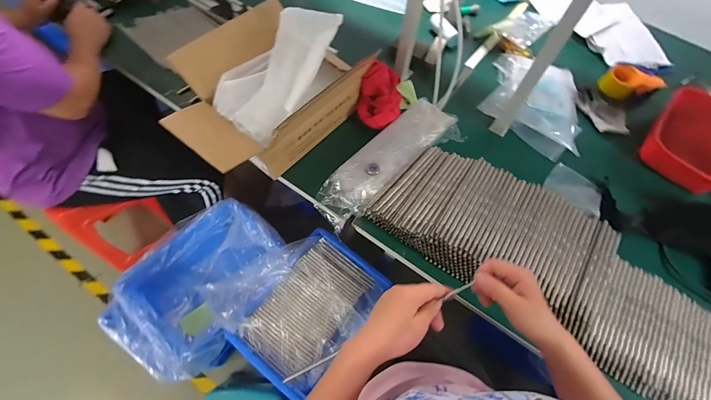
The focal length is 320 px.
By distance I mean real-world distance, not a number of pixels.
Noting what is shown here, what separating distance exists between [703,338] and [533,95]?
578mm

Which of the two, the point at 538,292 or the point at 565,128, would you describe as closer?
the point at 538,292

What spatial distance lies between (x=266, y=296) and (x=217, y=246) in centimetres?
27.7

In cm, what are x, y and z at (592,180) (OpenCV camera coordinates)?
(56.3, -4.6, 76.5)

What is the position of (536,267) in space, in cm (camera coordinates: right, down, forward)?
(33.0, 12.3, 58.5)

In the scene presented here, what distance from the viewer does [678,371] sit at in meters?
0.555

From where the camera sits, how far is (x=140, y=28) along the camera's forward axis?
867mm

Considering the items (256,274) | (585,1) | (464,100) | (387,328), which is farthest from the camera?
(256,274)

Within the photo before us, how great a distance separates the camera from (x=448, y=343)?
23.20 inches

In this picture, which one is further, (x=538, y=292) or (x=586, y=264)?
(x=586, y=264)

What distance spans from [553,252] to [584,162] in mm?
323

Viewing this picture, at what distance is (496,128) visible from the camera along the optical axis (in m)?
0.820

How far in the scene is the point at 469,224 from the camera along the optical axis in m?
0.607

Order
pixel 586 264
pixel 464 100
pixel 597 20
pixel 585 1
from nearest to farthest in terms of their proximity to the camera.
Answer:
pixel 585 1 < pixel 586 264 < pixel 464 100 < pixel 597 20

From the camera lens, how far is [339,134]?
0.749 metres

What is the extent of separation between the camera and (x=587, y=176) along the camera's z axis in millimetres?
771

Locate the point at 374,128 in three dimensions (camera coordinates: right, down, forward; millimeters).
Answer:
(45, -169, 762)

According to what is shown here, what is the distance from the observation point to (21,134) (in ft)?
2.331

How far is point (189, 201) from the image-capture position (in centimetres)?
104.9

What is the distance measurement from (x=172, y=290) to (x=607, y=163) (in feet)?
4.007

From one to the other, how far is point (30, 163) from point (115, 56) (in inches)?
13.66

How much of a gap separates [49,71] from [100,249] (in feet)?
2.137

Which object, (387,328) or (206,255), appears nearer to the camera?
(387,328)
